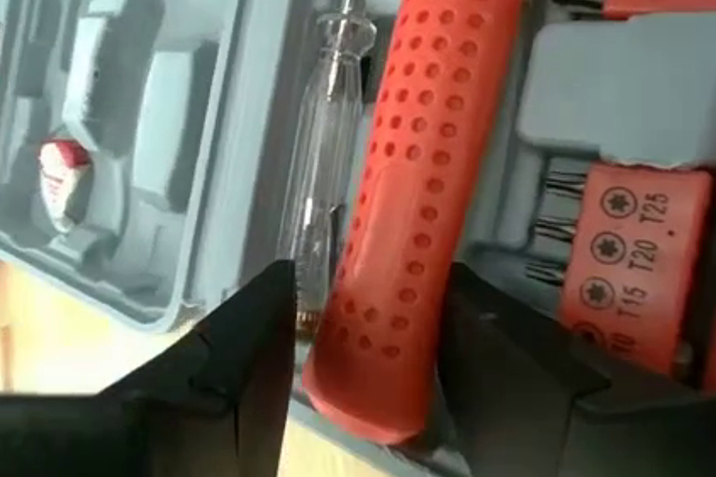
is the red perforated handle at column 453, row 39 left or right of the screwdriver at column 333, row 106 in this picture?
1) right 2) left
1) right
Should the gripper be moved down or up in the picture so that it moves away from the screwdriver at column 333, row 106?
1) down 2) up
1) down
